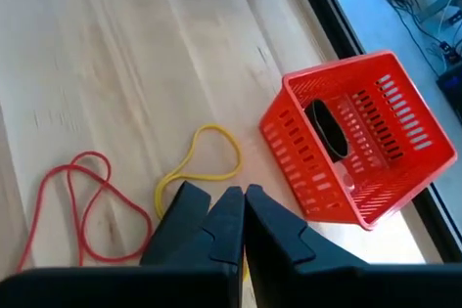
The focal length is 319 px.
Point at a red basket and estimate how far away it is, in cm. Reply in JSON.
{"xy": [357, 150], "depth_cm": 30.1}
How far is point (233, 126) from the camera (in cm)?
24.9
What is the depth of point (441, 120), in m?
2.21
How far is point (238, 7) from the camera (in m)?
0.31
